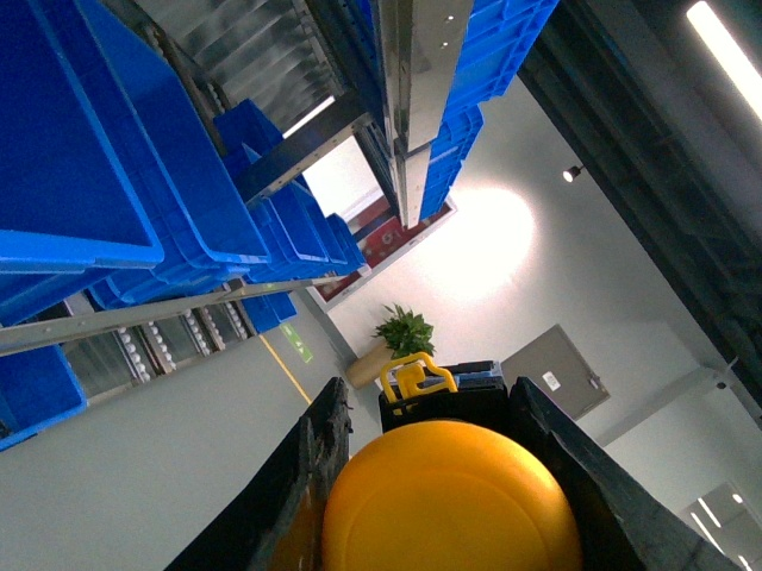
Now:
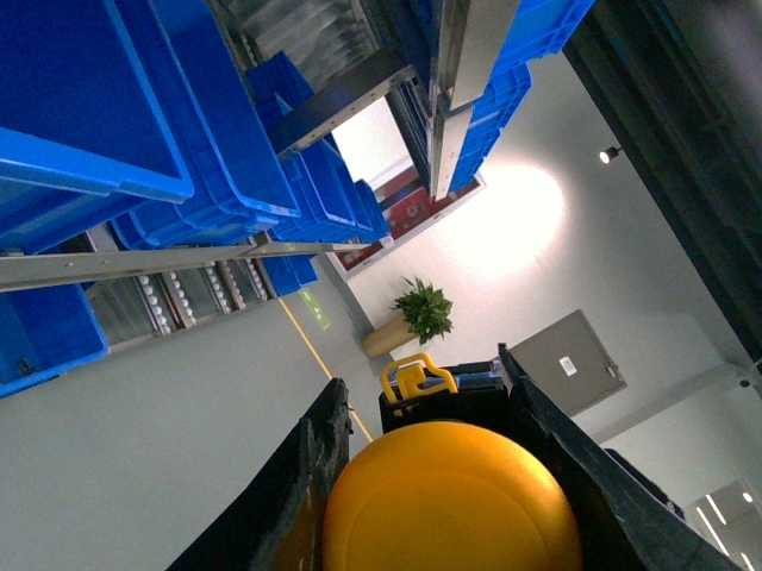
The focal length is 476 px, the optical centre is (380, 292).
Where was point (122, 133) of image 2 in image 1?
[94, 206]
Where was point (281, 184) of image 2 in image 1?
[251, 232]
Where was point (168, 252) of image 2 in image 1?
[143, 307]
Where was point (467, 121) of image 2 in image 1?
[427, 159]
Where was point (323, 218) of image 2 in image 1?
[295, 258]
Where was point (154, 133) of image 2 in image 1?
[124, 205]
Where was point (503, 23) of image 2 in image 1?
[443, 80]
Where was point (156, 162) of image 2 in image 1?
[127, 234]
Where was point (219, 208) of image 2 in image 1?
[190, 265]
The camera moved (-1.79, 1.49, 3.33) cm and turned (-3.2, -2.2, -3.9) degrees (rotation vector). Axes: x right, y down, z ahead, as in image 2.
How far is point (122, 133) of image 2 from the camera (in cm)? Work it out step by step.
Same point in image 1: (94, 206)
Lens distortion: small
With the camera's turn undone = (94, 206) rotated by (3.2, 2.2, 3.9) degrees = (122, 162)
Parallax in y = 162 − 133 = 29 px
Pixels from centre = 162 − 292 = -130 px
Depth = (focal length × move down − pixels from centre × move ahead) ÷ parallax = (476 × 1.49 − (-130) × 3.33) ÷ 29 = (709.24 − (-432.9)) ÷ 29 = 1142.14 ÷ 29 = 39.4 cm
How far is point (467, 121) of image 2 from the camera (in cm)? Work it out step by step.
Same point in image 1: (427, 159)
Lens distortion: small
With the camera's turn undone = (427, 159) rotated by (3.2, 2.2, 3.9) degrees = (457, 133)
Parallax in y = 133 − 121 = 12 px
Pixels from centre = 133 − 292 = -159 px
Depth = (focal length × move down − pixels from centre × move ahead) ÷ parallax = (476 × 1.49 − (-159) × 3.33) ÷ 12 = (709.24 − (-529.47)) ÷ 12 = 1238.71 ÷ 12 = 103.2 cm
